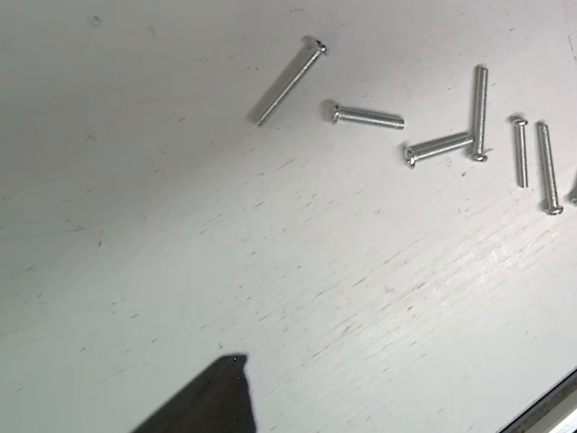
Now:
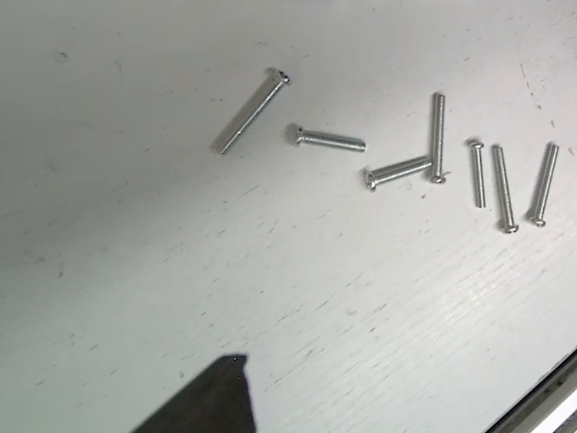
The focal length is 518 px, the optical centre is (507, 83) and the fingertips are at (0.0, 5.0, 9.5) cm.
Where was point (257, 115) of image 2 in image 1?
[294, 85]
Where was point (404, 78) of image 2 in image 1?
[445, 49]
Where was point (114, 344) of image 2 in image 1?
[154, 314]
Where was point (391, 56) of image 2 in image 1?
[432, 25]
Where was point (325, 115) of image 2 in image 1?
[363, 87]
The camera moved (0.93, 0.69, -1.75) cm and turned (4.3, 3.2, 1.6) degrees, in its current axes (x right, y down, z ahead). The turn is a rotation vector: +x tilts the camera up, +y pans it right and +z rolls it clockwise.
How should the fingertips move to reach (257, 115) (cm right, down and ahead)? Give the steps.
Match in image 1: (294, 85)
Lens distortion: small, but non-square pixels can throw off triangulation
Estimated depth: about 23.8 cm
Right of the camera = (x - centre x) * depth / focal length = (257 - 507) * 23.8 / 518 = -11.5 cm
Down from the camera = (y - centre y) * depth / focal length = (115 - 83) * 23.8 / 518 = 1.5 cm
From the fingertips = (right, down, depth) - fingertips = (-11.5, 1.5, 23.8) - (0.0, 5.0, 9.5) = (-11.5, -3.5, 14.3) cm
Between the fingers? no
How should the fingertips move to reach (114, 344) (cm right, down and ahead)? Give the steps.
Match in image 1: (154, 314)
Lens distortion: small
Corrected for the turn = (154, 314) rotated by (-4.3, -3.2, -1.6) degrees = (102, 385)
Shift in y = 385 - 344 = 41 px
Pixels from centre = 385 - 83 = 302 px
Depth = (focal length * move down - pixels from centre * move ahead) / shift = (518 * 0.69 - 302 * (-1.75)) / 41 = (357.42 - (-528.5)) / 41 = 885.92 / 41 = 21.6 cm
Right of the camera: about -16.4 cm
Down from the camera: about 10.2 cm
From the fingertips = (right, down, depth) - fingertips = (-16.4, 10.2, 21.6) - (0.0, 5.0, 9.5) = (-16.4, 5.2, 12.1) cm
Between the fingers? no
